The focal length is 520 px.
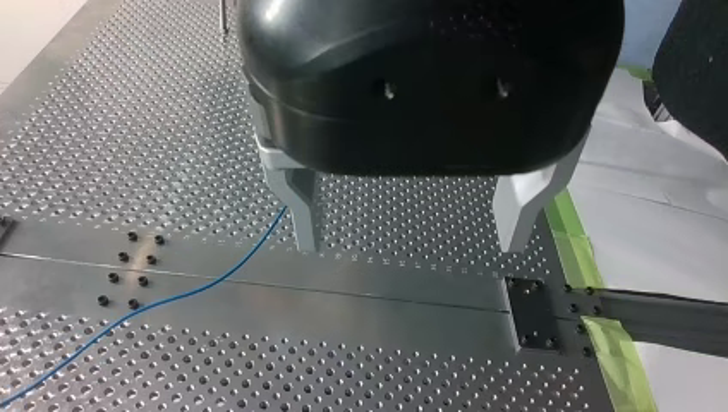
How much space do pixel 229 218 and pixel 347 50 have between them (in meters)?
0.591

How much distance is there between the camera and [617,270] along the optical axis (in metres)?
0.701

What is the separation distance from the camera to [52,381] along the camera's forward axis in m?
0.474

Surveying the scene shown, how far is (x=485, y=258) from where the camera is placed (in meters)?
0.673

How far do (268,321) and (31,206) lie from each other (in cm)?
31.5

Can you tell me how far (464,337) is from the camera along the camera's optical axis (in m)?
0.583

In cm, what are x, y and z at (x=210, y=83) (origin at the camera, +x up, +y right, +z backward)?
(22.4, -25.7, -84.1)

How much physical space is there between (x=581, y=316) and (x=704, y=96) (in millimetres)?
615

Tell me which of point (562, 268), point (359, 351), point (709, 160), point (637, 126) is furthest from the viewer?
point (637, 126)

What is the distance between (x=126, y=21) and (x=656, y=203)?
0.948 meters

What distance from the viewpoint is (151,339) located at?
51.9 centimetres

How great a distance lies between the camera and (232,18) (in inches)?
39.51

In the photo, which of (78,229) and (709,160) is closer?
(78,229)

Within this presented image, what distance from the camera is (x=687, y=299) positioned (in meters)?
0.693

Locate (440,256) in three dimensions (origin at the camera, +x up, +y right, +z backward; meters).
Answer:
(-0.044, 0.089, -0.661)

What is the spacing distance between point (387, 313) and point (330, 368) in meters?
0.095

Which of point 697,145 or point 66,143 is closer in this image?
point 66,143

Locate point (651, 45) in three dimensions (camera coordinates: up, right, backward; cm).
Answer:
(41.9, 66.6, -123.9)

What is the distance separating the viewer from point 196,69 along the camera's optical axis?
0.860 m

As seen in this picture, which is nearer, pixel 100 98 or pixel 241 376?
pixel 241 376

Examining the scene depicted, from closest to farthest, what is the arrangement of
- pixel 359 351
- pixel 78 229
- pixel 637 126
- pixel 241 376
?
pixel 241 376 → pixel 359 351 → pixel 78 229 → pixel 637 126

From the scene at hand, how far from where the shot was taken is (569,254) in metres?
0.704
